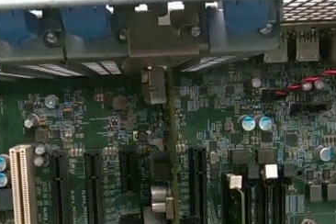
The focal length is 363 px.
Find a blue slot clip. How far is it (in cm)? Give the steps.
Position in the image: (76, 19)
Edge pixels: (63, 24), (110, 21)
Apparent size = sqrt((110 - 63)^2 + (24 - 21)^2) = 47 px
Real size ≈ 1.2 cm
Depth = focal length * real size / apparent size = 363 * 1.2 / 47 = 9.3 cm
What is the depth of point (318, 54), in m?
0.197
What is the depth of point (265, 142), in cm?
21.5
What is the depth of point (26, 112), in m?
0.212
